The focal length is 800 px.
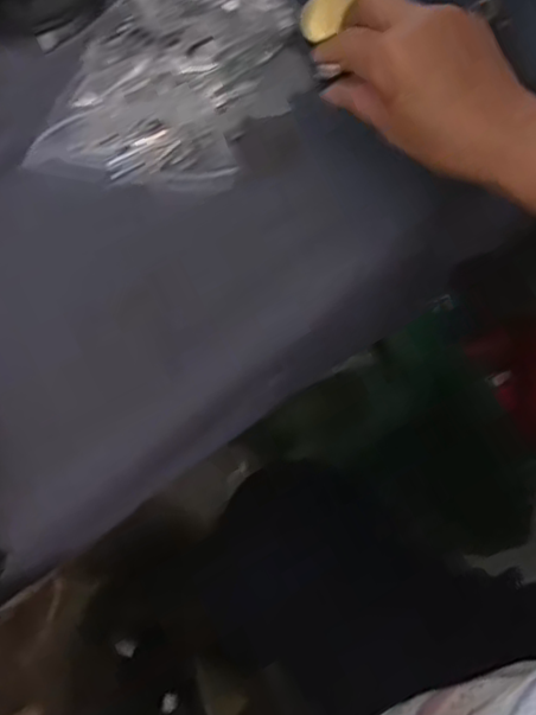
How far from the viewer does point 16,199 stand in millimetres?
426

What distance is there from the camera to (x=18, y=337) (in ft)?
1.30

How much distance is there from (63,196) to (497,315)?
0.55m

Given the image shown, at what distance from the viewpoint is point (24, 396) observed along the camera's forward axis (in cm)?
38.4

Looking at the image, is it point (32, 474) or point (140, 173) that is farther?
point (140, 173)

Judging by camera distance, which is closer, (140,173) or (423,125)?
(423,125)

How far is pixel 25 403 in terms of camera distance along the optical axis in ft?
1.26

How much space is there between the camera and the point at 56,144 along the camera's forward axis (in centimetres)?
43.7

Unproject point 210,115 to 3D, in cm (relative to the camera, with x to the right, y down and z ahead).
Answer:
(-3.2, -13.3, 43.3)

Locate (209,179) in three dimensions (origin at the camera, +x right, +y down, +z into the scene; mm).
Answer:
(-31, -95, 422)

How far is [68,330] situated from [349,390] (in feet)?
1.11

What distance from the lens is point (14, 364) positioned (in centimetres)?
39.0

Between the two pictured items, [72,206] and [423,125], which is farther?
[72,206]

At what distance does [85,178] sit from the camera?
0.43 metres

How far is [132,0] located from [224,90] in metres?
0.09

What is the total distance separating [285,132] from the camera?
1.422 feet

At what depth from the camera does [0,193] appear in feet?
1.40

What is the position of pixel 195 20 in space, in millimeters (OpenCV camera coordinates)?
(-42, -194, 450)

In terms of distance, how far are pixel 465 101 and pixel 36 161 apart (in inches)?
9.02

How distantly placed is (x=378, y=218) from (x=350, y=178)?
0.093 feet
